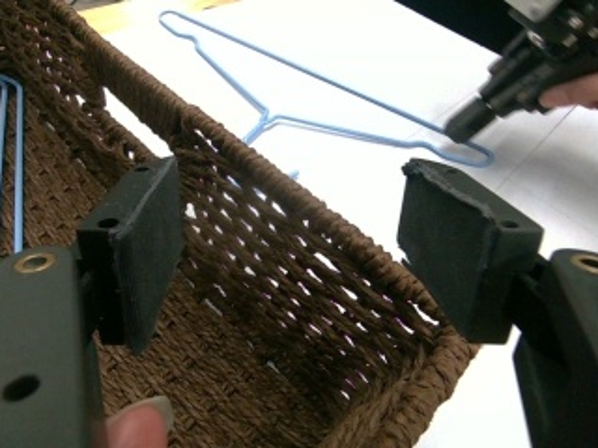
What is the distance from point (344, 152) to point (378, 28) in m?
0.280

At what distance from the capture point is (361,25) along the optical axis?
0.551 metres

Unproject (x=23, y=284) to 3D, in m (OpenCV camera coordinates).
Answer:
(-0.047, 0.010, 0.065)

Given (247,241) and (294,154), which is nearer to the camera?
(247,241)

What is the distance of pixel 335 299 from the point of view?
16.8 centimetres

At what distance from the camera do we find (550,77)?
0.339m

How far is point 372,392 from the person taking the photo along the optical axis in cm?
16.1

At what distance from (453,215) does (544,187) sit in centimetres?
36.6

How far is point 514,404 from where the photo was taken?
25.2 centimetres

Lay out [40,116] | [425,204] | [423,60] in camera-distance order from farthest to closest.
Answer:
[423,60], [40,116], [425,204]

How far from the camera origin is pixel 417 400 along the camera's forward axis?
4.41 inches

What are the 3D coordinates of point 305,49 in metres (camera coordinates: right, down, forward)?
(0.007, -0.205, 0.477)

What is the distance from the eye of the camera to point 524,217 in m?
0.084

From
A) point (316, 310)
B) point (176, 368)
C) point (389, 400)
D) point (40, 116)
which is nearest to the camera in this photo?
point (389, 400)

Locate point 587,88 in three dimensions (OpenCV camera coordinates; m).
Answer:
(0.224, -0.106, 0.336)

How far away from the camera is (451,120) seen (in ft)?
1.303

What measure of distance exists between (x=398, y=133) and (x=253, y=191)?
0.271 m

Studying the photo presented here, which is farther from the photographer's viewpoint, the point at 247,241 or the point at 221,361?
the point at 221,361

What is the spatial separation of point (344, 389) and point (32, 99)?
327mm

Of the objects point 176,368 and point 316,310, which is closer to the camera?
point 316,310

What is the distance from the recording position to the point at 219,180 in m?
0.188

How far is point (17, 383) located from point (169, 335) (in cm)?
18.2

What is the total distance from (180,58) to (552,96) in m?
0.339
